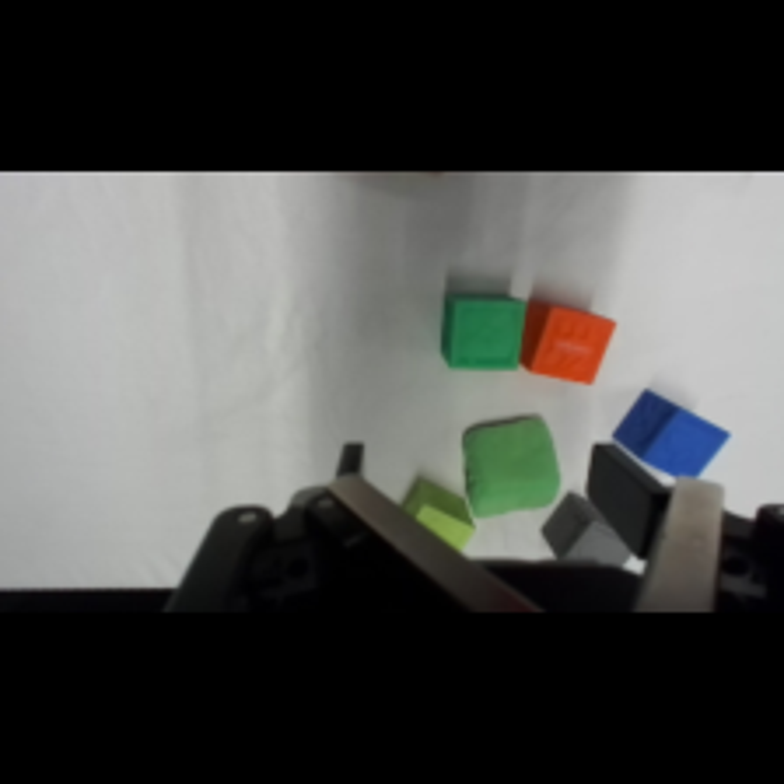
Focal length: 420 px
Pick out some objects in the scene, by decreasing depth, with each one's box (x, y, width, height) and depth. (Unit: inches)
- gray cube: [542, 494, 88, 73], 15.5 in
- light green soft cube: [402, 480, 74, 70], 15.0 in
- light green soft cube: [466, 416, 94, 102], 14.9 in
- blue cube: [612, 392, 120, 84], 14.4 in
- orange cube: [522, 301, 94, 84], 13.1 in
- dark green cube: [441, 294, 84, 77], 13.0 in

